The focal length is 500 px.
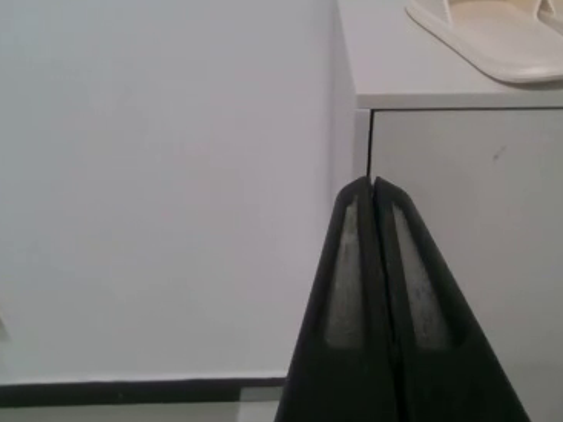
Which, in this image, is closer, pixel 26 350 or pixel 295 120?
pixel 295 120

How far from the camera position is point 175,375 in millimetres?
789

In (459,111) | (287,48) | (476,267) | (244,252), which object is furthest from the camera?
(244,252)

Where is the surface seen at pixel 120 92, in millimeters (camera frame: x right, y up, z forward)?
(-159, 117, 520)

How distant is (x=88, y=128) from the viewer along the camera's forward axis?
0.544 m

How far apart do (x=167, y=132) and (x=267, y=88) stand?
118 mm

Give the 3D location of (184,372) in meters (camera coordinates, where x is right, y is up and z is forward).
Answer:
(-0.147, -0.247, 0.787)

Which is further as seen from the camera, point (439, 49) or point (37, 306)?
point (37, 306)

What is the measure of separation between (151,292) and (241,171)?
23.0 cm

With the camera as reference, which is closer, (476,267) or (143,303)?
(476,267)

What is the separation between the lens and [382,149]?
10.55 inches

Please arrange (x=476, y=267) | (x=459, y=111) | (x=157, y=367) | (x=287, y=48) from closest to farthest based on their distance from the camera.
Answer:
(x=459, y=111) < (x=476, y=267) < (x=287, y=48) < (x=157, y=367)

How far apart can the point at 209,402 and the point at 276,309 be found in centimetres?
23.5

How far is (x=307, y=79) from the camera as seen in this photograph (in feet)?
1.639

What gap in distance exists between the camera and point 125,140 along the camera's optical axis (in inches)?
21.70

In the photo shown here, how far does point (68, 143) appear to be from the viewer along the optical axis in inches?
21.82

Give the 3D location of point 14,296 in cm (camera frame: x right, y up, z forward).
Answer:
(-34.7, -11.3, 69.3)

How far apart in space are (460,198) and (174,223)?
15.76 inches

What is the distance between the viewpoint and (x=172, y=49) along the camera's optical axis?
1.618 ft

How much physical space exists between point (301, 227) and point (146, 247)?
0.192 m

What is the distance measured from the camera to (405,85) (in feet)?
0.835

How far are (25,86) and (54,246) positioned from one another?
8.06 inches

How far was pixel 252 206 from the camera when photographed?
0.595 metres
